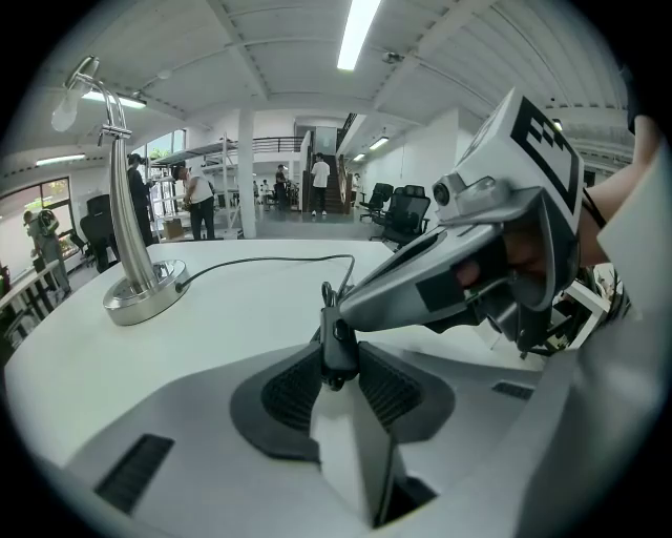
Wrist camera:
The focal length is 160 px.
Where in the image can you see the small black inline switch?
(338, 356)
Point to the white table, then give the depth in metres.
(242, 305), 0.2m
